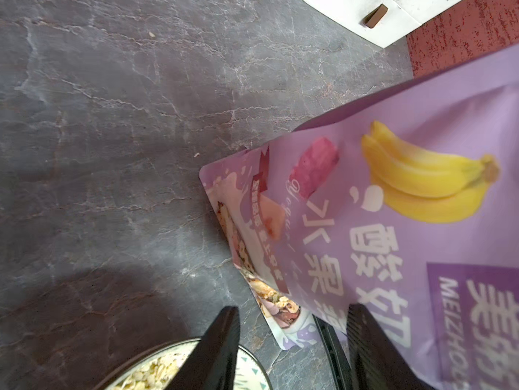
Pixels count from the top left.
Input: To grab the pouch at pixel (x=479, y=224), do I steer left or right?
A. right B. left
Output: A
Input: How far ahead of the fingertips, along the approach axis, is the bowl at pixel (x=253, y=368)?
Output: 20 millimetres.
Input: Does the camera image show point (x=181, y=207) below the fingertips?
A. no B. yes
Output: A
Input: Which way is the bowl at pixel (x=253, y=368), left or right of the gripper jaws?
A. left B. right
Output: A
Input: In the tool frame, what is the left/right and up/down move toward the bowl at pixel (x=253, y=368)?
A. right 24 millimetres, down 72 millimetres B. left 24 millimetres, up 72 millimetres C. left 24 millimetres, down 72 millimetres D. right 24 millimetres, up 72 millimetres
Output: C
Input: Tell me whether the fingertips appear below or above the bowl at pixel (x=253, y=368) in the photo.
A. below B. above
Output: B
